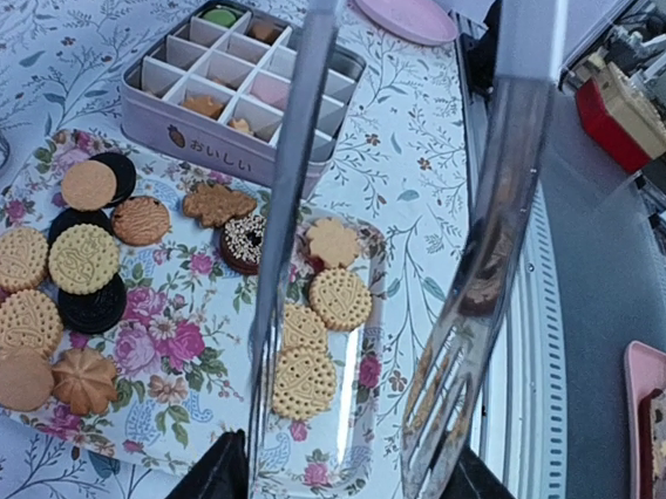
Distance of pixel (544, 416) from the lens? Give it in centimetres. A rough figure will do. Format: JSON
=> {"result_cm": 32}
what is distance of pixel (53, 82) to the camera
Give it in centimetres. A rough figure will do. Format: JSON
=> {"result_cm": 29}
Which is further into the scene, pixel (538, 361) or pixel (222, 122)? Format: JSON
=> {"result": "pixel (538, 361)"}
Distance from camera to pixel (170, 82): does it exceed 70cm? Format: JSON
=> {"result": false}
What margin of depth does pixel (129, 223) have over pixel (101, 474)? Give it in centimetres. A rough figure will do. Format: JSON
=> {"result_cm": 7}
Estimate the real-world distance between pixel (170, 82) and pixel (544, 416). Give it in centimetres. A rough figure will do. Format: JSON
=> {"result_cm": 45}
